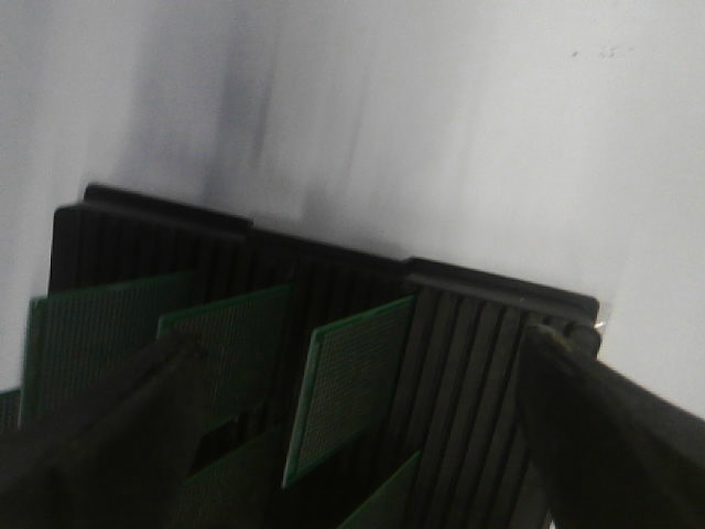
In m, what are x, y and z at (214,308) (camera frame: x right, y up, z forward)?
(-0.053, -0.026, 0.207)

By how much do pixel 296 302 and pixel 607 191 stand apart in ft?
0.524

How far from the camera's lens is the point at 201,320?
0.202 metres

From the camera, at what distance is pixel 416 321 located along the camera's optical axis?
9.71 inches

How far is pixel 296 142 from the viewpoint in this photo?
28.3cm

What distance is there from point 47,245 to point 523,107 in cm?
26.7

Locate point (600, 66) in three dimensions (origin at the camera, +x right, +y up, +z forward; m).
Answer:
(0.119, 0.083, 0.261)

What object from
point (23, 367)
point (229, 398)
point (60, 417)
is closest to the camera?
point (60, 417)

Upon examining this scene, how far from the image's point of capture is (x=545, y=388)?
0.098 meters

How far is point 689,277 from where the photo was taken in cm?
26.2

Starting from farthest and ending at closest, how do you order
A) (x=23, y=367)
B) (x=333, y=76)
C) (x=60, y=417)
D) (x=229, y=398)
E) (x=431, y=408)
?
1. (x=333, y=76)
2. (x=431, y=408)
3. (x=229, y=398)
4. (x=23, y=367)
5. (x=60, y=417)

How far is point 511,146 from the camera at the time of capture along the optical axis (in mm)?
269

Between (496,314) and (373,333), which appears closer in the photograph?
(373,333)

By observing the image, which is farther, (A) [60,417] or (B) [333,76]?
(B) [333,76]

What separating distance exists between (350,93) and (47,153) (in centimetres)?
17.2

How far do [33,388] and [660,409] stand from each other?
206mm

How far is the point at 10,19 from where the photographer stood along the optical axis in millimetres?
300

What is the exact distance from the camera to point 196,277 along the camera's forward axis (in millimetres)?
258

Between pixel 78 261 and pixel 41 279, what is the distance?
60mm

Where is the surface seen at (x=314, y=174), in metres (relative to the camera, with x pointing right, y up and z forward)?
(-0.020, 0.034, 0.283)

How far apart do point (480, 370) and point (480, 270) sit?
0.053 meters

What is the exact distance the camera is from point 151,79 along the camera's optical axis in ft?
0.956

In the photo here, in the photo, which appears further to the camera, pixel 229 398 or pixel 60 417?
pixel 229 398
